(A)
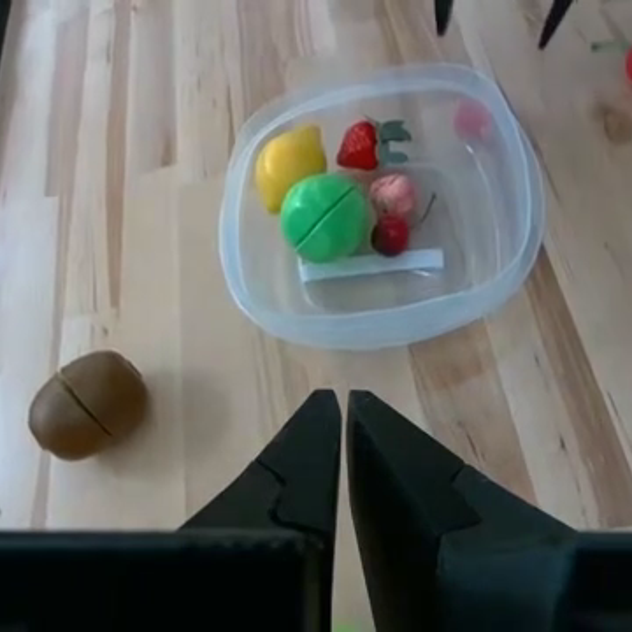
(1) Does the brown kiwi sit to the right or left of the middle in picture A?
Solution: left
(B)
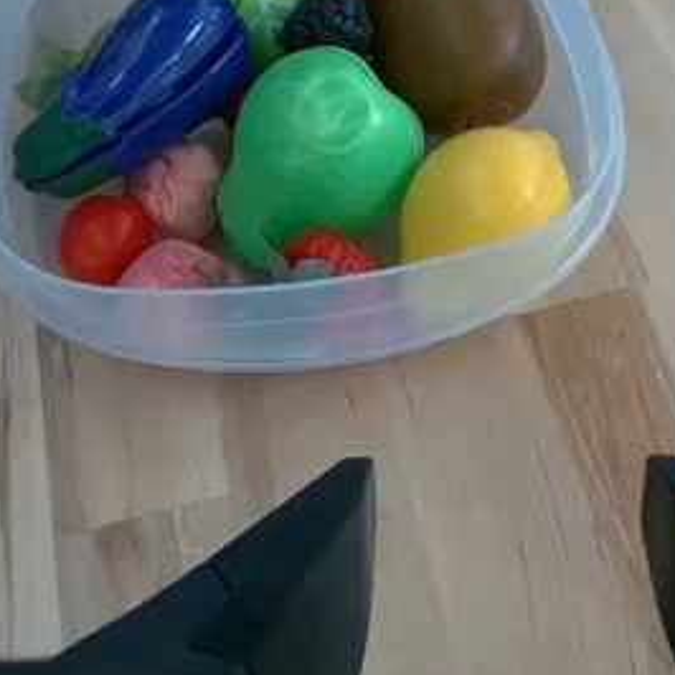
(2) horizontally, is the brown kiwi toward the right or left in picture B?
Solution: right
